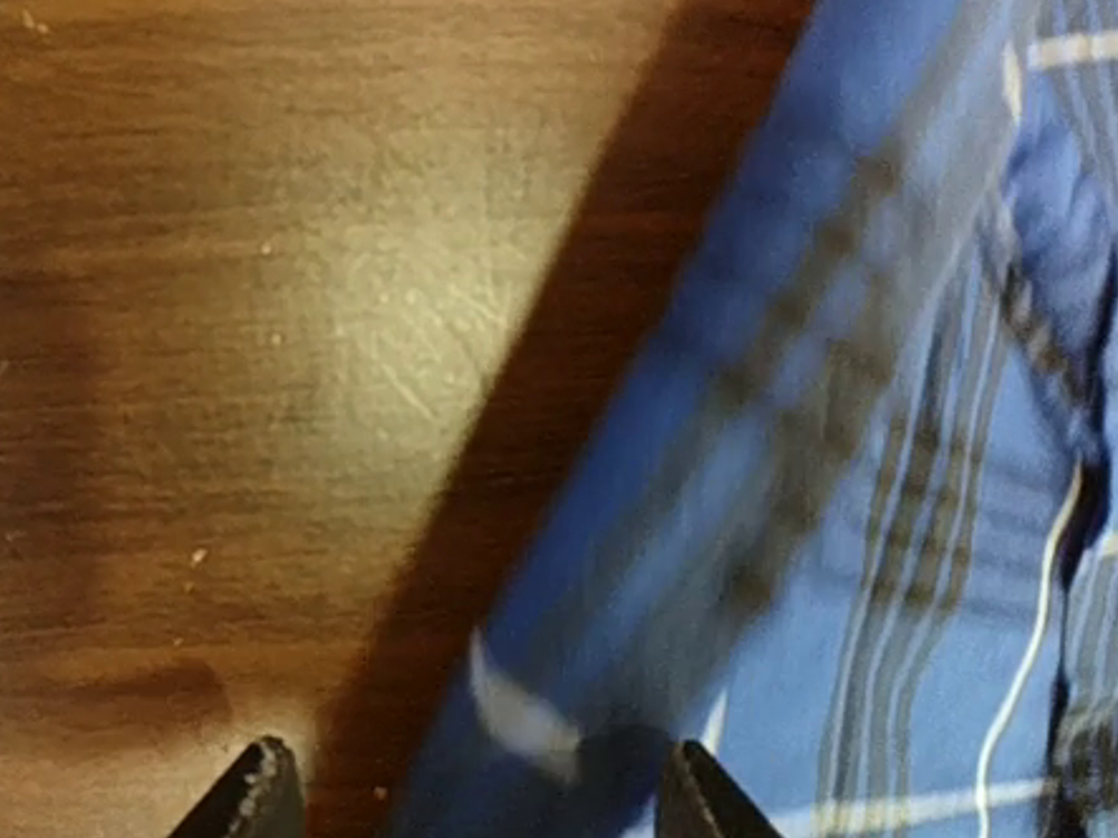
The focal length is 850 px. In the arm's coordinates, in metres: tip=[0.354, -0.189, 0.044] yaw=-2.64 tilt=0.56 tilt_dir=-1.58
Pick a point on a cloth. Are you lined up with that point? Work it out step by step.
Cloth: pixel (897, 533)
Spot straight below the gripper: (448, 742)
Error right in the picture ≈ 0.093 m
Error up in the picture ≈ 0.021 m
Picture right, in the arm's axes = (cos(yaw), sin(yaw)) = (cos(-2.64), sin(-2.64)) = (-0.877, -0.481)
Picture up, in the arm's axes = (-sin(yaw), cos(yaw)) = (0.481, -0.877)
Move = error right * picture right + error up * picture up = 0.093 * (-0.877, -0.481) + 0.021 * (0.481, -0.877) = (-0.071, -0.063) m
Goal = tip + move = (0.354, -0.189) + (-0.071, -0.063) = (0.283, -0.252) m
Length of the move = sqrt((-0.071)^2 + (-0.063)^2) = 0.095 m
Lined up (within 0.02 m)? 0.095 >= 0.02, so no
